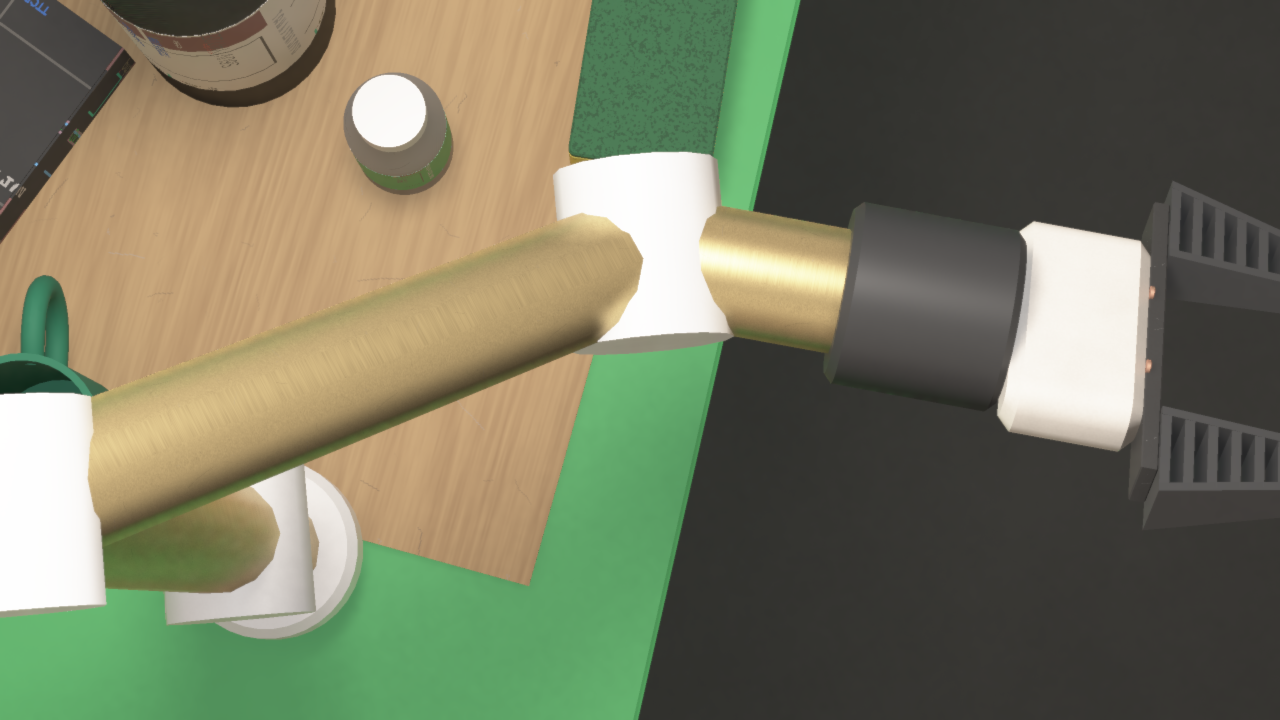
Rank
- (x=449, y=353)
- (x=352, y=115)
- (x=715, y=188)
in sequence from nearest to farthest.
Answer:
(x=449, y=353)
(x=715, y=188)
(x=352, y=115)

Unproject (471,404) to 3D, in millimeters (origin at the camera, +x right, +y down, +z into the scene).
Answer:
(-73, 19, 1361)

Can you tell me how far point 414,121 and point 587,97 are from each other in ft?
0.290

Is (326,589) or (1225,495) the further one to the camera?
(326,589)

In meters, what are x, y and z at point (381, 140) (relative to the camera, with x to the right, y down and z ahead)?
(-0.106, -0.090, 1.283)

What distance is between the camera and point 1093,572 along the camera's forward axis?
2.131 meters

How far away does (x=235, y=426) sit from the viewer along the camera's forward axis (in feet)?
3.179

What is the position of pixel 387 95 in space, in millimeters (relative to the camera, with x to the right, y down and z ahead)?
(-103, -108, 1285)

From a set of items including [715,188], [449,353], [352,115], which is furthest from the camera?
[352,115]

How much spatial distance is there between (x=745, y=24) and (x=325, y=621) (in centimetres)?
31.9

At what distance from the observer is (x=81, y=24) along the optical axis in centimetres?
134.5

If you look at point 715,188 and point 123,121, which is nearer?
point 715,188

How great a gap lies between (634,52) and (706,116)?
0.135 feet

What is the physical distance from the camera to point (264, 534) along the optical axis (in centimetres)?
117.2

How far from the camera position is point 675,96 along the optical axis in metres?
1.336

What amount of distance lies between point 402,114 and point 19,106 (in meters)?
0.178

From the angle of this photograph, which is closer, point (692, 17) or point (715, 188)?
point (715, 188)

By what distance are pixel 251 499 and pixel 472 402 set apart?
20.7cm

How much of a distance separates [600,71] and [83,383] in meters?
0.256

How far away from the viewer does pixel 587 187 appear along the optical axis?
108.3cm

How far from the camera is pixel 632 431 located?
1363 millimetres

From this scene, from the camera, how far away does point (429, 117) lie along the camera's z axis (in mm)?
1299

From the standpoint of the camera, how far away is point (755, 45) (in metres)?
1.380
